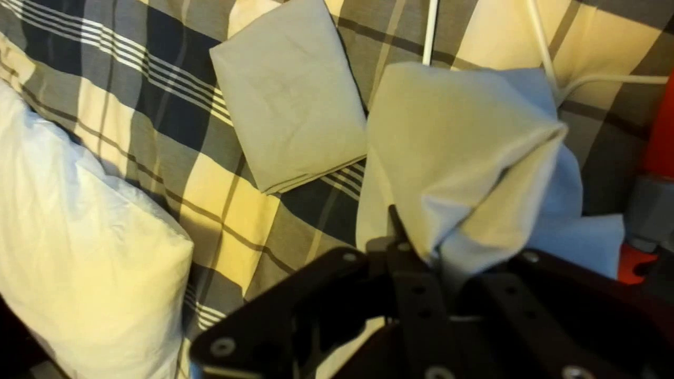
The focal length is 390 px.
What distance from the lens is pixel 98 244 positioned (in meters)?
0.587

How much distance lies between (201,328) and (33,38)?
2.015ft

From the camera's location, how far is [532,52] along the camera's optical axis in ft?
1.171

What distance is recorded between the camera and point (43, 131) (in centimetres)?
71.8

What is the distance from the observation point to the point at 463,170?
12.0 cm

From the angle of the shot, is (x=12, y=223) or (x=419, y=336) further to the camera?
(x=12, y=223)

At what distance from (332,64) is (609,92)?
270 mm

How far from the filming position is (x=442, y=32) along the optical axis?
0.387 metres

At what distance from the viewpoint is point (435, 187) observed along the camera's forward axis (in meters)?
0.124

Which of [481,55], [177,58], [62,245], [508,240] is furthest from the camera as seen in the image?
[62,245]

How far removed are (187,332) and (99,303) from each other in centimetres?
14.1

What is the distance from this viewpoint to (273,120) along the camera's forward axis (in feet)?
1.577

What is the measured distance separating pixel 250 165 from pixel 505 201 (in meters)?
0.426

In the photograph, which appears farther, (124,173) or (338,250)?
(124,173)

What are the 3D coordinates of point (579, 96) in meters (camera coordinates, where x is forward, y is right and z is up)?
(0.344, 0.213, 0.085)

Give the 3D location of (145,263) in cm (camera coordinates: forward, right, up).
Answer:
(55.3, -27.9, -10.4)

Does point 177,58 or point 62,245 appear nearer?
point 177,58

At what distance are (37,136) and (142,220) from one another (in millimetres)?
336

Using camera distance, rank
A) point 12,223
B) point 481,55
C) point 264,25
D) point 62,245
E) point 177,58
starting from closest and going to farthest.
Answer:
point 481,55 → point 264,25 → point 177,58 → point 62,245 → point 12,223

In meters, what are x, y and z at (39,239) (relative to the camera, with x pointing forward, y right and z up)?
(0.671, -0.522, -0.084)

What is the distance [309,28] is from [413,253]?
391mm

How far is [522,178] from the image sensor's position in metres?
0.115

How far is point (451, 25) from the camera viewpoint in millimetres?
382
